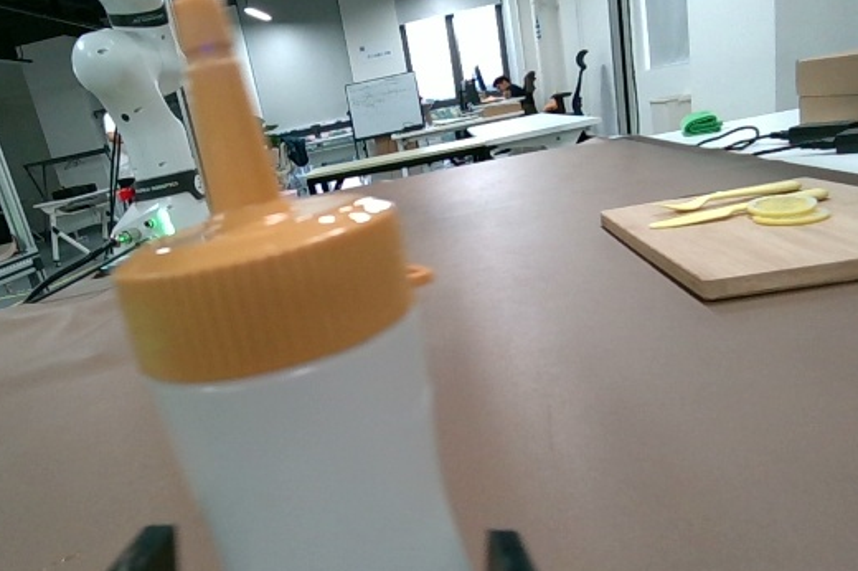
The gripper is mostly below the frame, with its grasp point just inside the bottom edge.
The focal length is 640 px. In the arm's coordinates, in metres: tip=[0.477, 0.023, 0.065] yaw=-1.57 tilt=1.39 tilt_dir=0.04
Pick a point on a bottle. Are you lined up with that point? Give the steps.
Bottle: pixel (324, 482)
Going straight down, the gripper lands: below the image
Offset right in the image ≈ 0.013 m
Offset up in the image ≈ -0.054 m (as if seen from straight overhead; perspective puts the point's pixel above the landing spot)
Image right, in the arm's axes = (cos(yaw), sin(yaw)) = (cos(-1.57), sin(-1.57)) = (0.001, -1.000)
Image up, in the arm's axes = (-sin(yaw), cos(yaw)) = (1.000, 0.001)
Move = offset right * image right + offset up * image up = 0.013 * (0.001, -1.000) + (-0.054) * (1.000, 0.001) = (-0.054, -0.013) m
Goal = tip + move = (0.477, 0.023) + (-0.054, -0.013) = (0.423, 0.010) m
Distance to move = sqrt((-0.054)^2 + (-0.013)^2) = 0.056 m
Lined up (within 0.02 m)? 0.056 >= 0.02, so no
